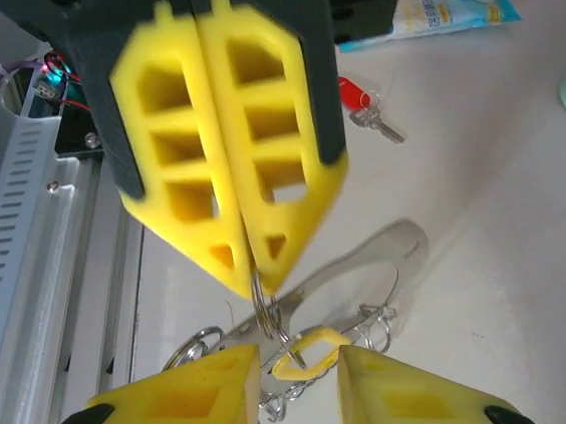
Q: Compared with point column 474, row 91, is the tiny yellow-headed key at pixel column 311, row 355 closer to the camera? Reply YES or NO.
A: YES
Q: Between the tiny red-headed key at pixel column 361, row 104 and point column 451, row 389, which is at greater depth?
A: The tiny red-headed key at pixel column 361, row 104, I'd say.
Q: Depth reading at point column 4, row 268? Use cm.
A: Close to 30 cm.
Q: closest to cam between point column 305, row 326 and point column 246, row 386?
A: Point column 246, row 386 is closest.
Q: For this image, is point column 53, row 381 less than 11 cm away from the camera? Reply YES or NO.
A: NO
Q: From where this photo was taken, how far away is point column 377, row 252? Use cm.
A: I'd say 28 cm.
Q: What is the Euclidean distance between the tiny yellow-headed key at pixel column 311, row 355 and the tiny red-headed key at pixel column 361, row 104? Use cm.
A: roughly 22 cm
